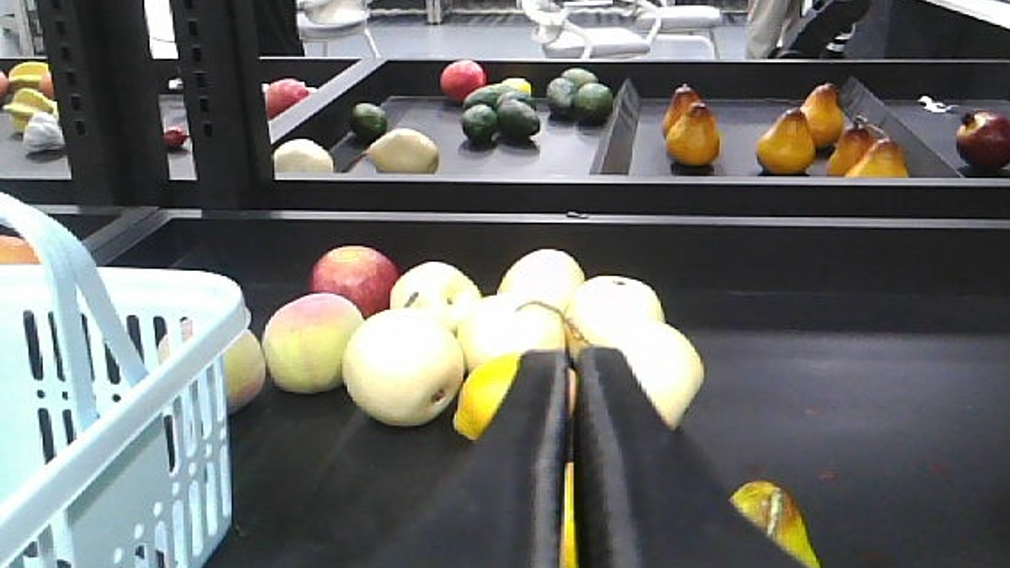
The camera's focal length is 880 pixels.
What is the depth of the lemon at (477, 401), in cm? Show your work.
Physical size ≈ 5.6 cm
Edges: (462, 433), (500, 356)
Apparent size = √((500 - 462)² + (433 - 356)²) = 86 px
Depth = focal length · physical size / apparent size = 880 · 5.6 / 86 = 57.3 cm
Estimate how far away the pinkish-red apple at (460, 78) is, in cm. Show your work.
Physical size ≈ 8.3 cm
Edges: (442, 91), (480, 64)
Apparent size = √((480 - 442)² + (91 - 64)²) = 47 px
Depth = focal length · physical size / apparent size = 880 · 8.3 / 47 = 155.4 cm
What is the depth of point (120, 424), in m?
0.384
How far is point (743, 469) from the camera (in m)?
0.592
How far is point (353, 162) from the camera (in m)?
1.253
